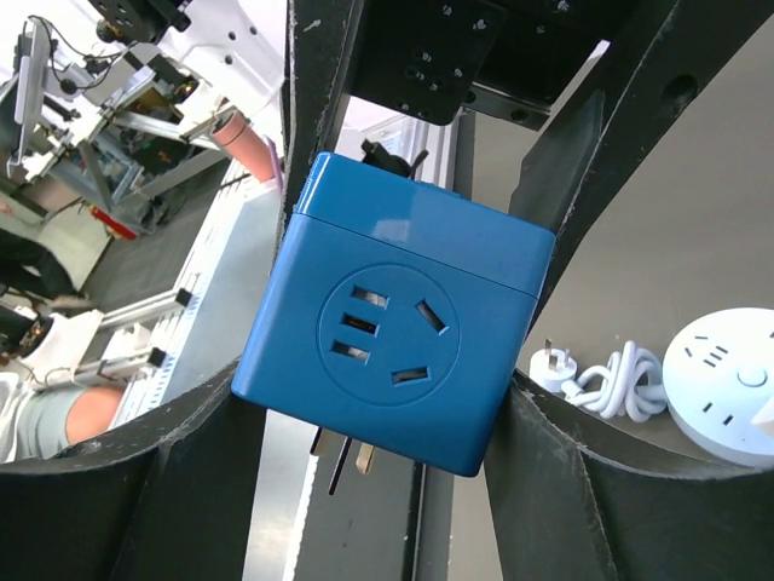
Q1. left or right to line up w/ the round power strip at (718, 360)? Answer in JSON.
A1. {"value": "right"}

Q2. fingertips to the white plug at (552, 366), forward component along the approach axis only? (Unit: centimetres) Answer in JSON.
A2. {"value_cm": 12}

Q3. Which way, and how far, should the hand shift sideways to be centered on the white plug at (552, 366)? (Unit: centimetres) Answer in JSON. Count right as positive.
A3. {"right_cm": 14}

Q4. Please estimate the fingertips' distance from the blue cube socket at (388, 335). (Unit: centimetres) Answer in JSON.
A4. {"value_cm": 5}

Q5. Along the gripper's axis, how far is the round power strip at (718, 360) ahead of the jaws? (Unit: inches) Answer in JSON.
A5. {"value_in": 3}

